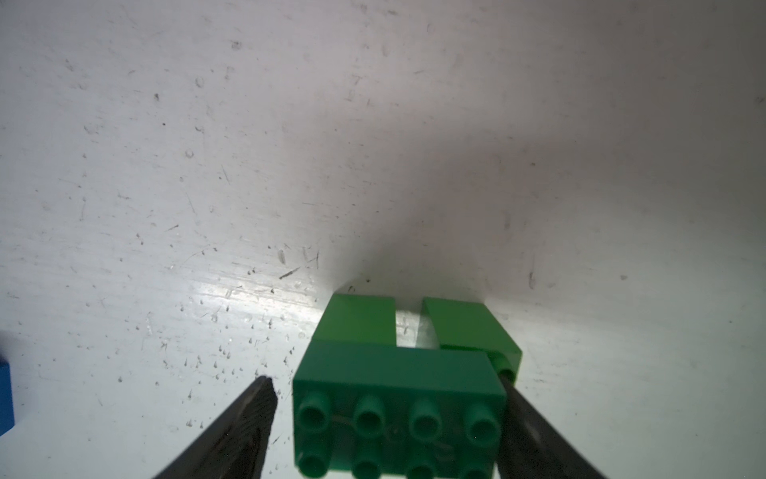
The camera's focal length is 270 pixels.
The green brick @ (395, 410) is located 2 centimetres from the end effector's fingertips.
